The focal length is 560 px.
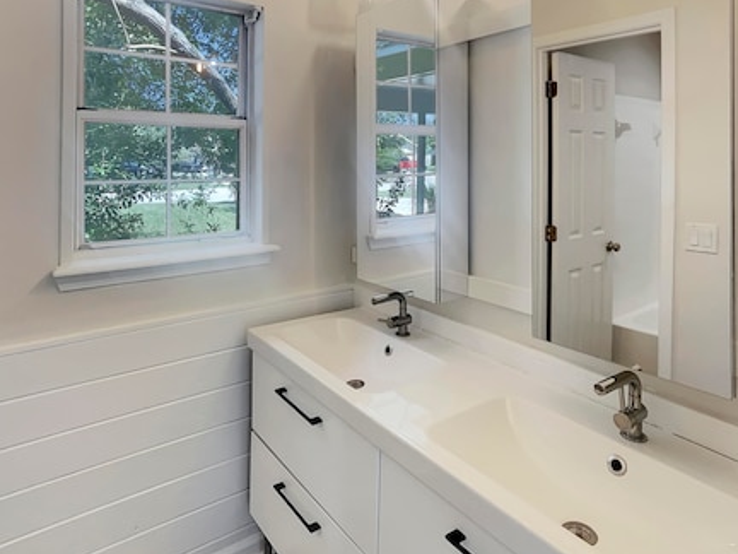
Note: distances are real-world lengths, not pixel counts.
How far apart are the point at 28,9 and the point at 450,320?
154 cm

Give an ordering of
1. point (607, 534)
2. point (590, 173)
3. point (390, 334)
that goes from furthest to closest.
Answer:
point (390, 334) > point (590, 173) > point (607, 534)

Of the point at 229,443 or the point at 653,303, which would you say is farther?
the point at 229,443

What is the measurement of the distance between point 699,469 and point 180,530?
5.41ft

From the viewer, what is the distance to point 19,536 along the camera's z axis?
1627mm

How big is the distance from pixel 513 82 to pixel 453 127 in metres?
0.25

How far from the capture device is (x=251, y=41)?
2.06m

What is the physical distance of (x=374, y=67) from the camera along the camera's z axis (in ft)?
6.82

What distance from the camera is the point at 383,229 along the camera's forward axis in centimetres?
212

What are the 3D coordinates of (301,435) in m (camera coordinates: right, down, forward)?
(-0.20, 0.47, 1.64)

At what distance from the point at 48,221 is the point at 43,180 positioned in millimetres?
117

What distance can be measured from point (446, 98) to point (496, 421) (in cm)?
101

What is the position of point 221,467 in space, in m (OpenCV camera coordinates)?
(-0.54, 0.70, 2.01)

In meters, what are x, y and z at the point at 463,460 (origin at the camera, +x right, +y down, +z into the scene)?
(0.20, 0.39, 1.17)

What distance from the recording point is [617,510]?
45.9 inches

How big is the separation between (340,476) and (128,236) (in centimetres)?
107

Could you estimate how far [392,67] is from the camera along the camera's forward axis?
6.57 feet

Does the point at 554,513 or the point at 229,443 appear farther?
the point at 229,443

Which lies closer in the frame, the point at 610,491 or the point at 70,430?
the point at 610,491

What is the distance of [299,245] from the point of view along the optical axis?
86.5 inches

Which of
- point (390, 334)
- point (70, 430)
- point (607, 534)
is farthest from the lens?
point (390, 334)

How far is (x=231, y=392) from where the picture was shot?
2.02 meters

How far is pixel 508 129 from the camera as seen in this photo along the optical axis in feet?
5.30
